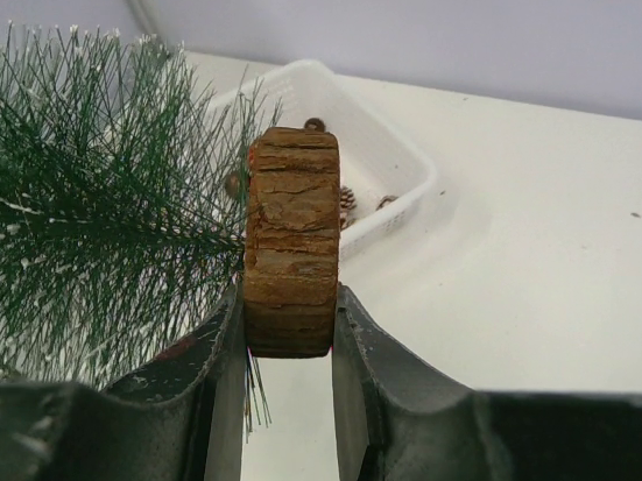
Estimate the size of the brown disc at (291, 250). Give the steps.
Physical size ≈ 6.8 cm
Opposite edges: (287, 357), (297, 130)
Size in pixels = √((297 − 287)² + (357 − 130)²) = 227 px
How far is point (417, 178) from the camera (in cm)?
58.8
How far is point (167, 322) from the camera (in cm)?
16.4
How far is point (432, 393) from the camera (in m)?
0.07
